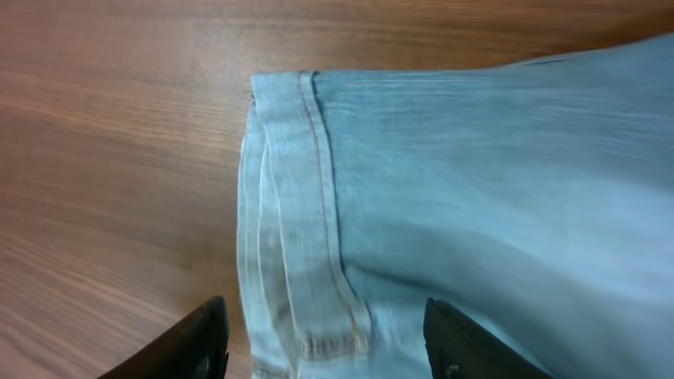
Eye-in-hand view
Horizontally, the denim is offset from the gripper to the right.
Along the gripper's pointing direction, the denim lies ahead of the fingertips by 4.8 inches.
